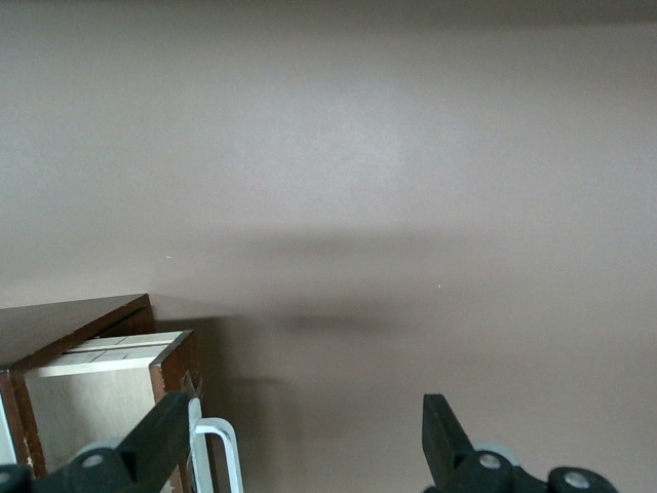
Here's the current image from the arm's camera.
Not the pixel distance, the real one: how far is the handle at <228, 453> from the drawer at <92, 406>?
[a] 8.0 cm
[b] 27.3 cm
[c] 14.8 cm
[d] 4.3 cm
[c] 14.8 cm

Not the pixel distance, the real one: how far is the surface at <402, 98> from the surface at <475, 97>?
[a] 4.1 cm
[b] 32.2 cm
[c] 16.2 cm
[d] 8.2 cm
[d] 8.2 cm

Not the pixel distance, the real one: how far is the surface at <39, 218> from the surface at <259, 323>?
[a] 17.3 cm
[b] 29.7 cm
[b] 29.7 cm

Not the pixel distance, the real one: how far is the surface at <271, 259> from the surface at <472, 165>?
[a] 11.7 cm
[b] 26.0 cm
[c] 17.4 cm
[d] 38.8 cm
[b] 26.0 cm

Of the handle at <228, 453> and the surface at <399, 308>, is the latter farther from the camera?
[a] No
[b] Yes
[b] Yes

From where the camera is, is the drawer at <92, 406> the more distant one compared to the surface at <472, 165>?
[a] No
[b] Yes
[a] No

